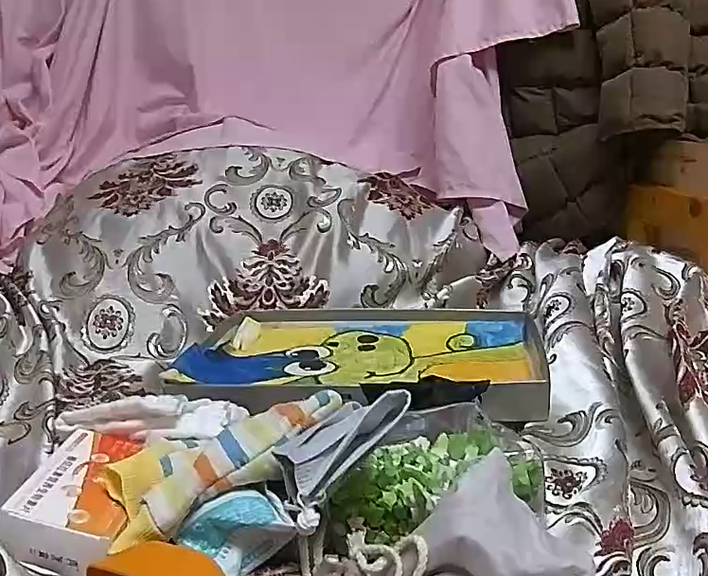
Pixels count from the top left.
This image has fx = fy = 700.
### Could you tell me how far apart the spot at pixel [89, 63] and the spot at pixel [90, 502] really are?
3.6 ft

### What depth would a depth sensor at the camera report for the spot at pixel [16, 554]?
1.2 ft

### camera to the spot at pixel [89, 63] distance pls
4.1 ft

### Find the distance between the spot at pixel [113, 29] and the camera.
4.2 ft

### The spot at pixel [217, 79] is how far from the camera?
4.2 ft

